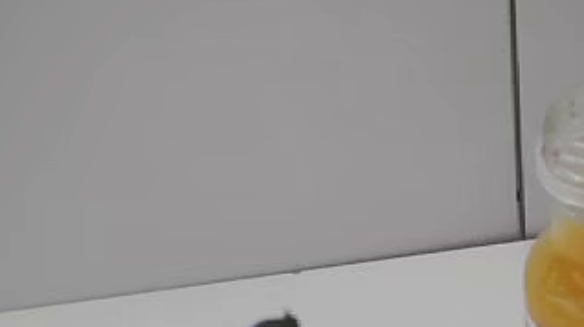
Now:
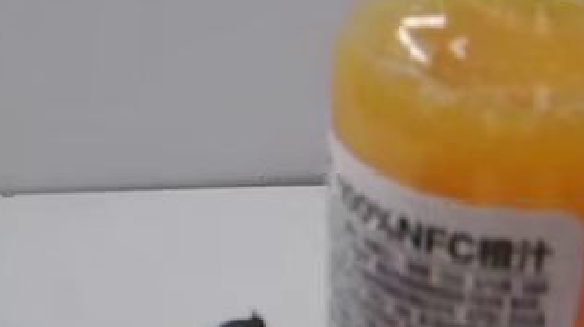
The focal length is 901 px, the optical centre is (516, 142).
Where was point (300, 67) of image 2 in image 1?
[466, 169]
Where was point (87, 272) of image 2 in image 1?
[359, 322]
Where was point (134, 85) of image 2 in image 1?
[365, 194]
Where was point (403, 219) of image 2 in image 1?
out of view
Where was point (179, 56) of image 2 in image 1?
[391, 173]
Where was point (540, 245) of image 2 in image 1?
out of view
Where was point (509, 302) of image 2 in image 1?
out of view
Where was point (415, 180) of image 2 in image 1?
out of view
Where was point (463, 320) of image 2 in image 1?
out of view
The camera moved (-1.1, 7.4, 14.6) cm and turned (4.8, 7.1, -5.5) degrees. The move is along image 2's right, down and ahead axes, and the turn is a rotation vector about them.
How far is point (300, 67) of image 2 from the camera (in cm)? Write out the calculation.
Match in image 1: (466, 169)
Lens distortion: small
With the camera's turn undone = (466, 169) rotated by (-4.8, -7.1, 5.5) degrees = (346, 235)
Shift in y = 235 - 67 = 168 px
Pixels from centre = 235 - 142 = 93 px
Depth = (focal length * move down - pixels from centre * move ahead) / shift = (901 * 7.4 - 93 * 14.6) / 168 = (6667.4 - 1357.8) / 168 = 5309.6 / 168 = 31.6 cm
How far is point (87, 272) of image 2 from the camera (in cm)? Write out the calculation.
Match in image 1: (359, 322)
Lens distortion: small
With the camera's turn undone = (359, 322) rotated by (-4.8, -7.1, 5.5) degrees = (215, 387)
Shift in x = 215 - 87 = 128 px
Pixels from centre = 215 - 516 = -301 px
Depth = (focal length * move right - pixels from centre * move ahead) / shift = (901 * (-1.1) - (-301) * 14.6) / 128 = (-991.1 - (-4394.6)) / 128 = 3403.5 / 128 = 26.6 cm
